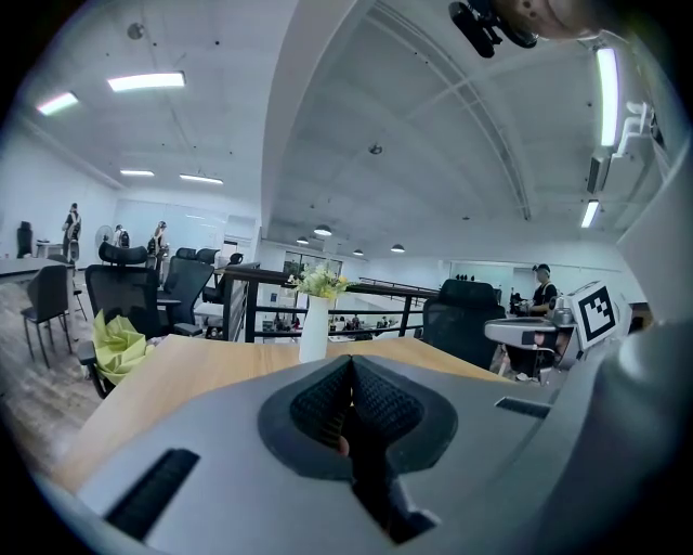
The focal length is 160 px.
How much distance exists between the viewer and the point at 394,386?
0.227 ft

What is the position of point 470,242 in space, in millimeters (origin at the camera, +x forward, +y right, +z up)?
(4510, 3978, 1095)

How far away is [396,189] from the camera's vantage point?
3.76 m

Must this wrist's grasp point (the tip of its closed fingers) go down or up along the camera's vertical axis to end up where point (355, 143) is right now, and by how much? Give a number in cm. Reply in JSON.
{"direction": "up", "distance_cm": 252.8}

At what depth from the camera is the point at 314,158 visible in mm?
3076

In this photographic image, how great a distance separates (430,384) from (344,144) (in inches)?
141.95

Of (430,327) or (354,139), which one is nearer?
(430,327)

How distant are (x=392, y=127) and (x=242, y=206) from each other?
14.489ft

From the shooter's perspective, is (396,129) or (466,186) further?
(466,186)

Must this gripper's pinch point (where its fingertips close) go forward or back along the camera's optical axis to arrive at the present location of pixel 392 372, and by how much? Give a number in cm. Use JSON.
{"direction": "back", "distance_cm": 2.9}

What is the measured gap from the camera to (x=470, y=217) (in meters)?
4.12

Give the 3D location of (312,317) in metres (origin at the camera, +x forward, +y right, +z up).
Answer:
(0.512, -0.113, -0.132)

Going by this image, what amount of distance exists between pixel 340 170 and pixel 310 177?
0.83 meters

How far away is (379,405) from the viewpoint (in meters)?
0.08

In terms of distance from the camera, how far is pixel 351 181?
3.75 metres

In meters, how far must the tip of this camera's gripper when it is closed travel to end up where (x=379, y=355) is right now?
0.62

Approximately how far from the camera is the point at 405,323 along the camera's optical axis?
1568 mm

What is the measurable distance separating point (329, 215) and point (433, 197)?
334.7 centimetres

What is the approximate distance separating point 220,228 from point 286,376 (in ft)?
17.64

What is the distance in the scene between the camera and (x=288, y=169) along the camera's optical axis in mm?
3443

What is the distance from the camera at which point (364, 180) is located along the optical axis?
363.4 centimetres

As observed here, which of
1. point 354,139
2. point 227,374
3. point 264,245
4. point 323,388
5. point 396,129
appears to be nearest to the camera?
point 323,388

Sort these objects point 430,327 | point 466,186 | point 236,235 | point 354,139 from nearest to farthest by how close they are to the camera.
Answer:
1. point 430,327
2. point 354,139
3. point 466,186
4. point 236,235

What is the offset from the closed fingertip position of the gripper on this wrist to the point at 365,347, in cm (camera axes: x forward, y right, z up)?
(59.8, 7.4, -27.3)

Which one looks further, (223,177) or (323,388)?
(223,177)

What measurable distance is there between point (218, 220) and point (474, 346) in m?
5.69

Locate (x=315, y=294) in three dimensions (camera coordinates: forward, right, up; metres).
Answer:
(0.497, -0.098, -0.056)
